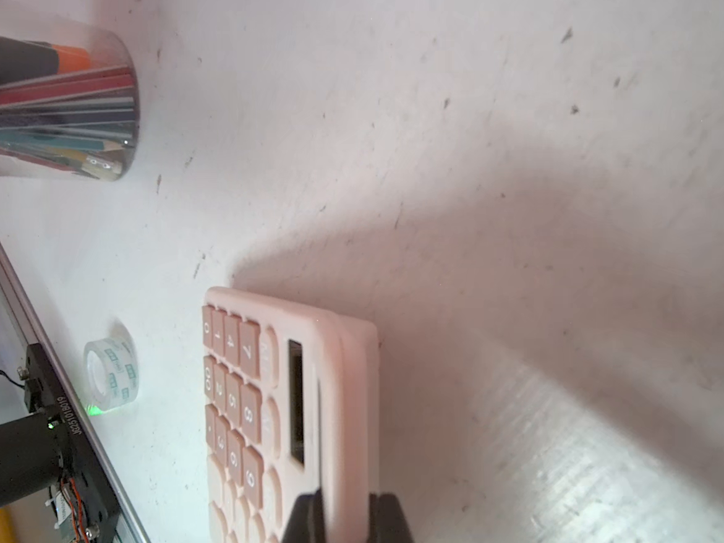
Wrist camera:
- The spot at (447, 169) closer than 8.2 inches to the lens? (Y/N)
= Y
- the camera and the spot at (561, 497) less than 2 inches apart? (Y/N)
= N
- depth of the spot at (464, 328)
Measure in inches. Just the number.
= 5.2
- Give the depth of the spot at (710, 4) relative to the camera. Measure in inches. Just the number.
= 3.5
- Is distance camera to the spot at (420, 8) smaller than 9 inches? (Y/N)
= Y
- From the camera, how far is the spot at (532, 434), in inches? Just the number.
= 4.9
